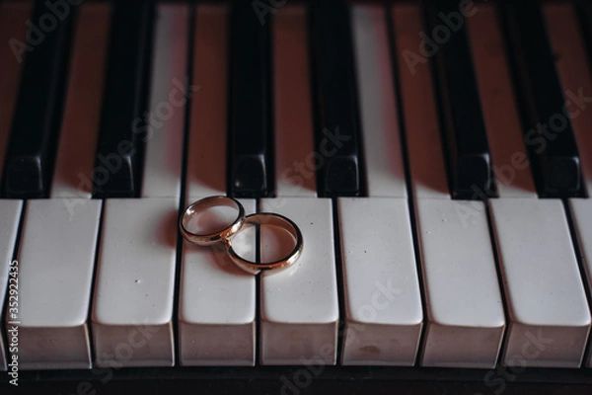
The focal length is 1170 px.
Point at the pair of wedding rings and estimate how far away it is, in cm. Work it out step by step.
Position in the image: (237, 227)
Endpoints: (182, 214), (301, 250)
Size in the image = √((301 − 182)² + (250 − 214)²) = 124 px
Real size ≈ 3.5 cm
Distance = focal length × real size ÷ size in the image = 1170 × 3.5 ÷ 124 = 33.0 cm
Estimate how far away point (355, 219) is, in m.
0.335
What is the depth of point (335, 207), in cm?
33.9
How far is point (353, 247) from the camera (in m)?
0.329
